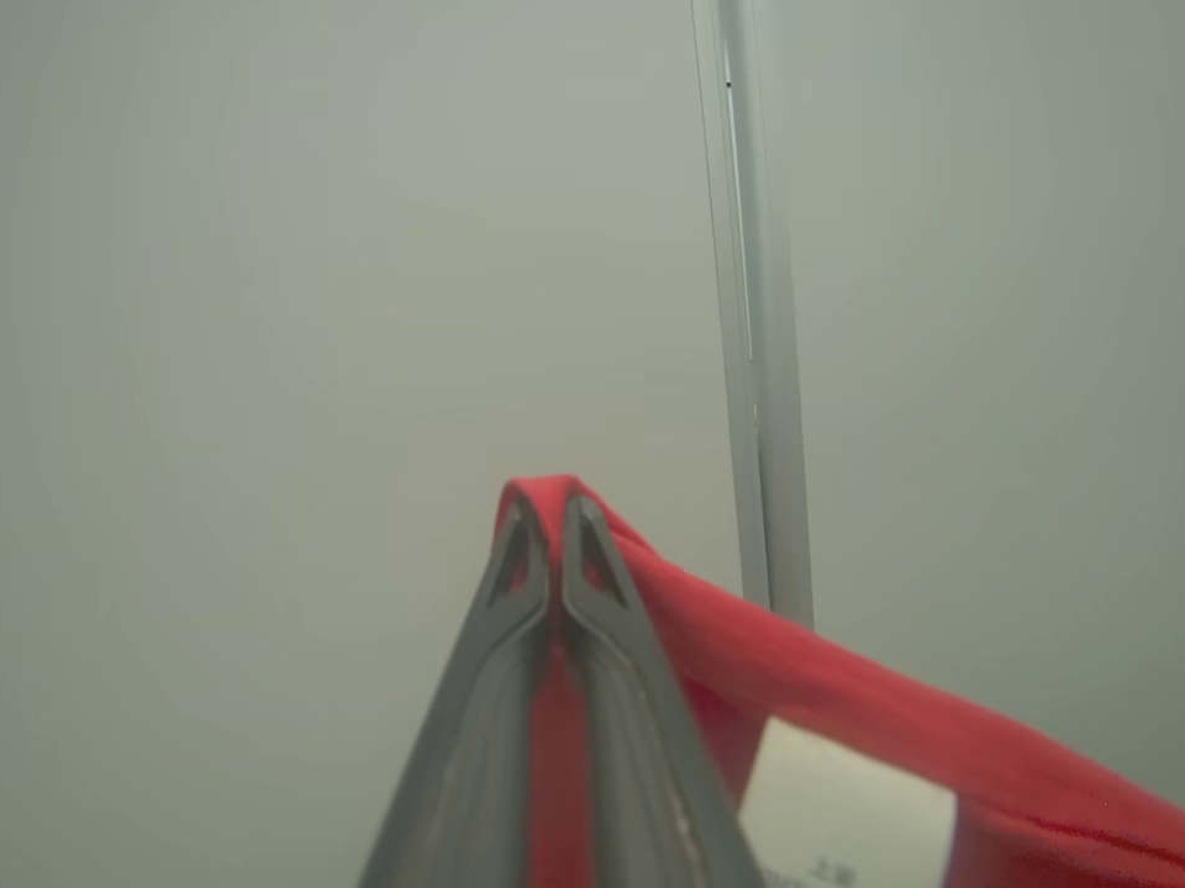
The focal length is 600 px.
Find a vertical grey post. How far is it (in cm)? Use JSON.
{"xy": [759, 232], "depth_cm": 48.8}
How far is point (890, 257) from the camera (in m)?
0.498
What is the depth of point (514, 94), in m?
0.438
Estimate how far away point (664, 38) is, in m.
0.460
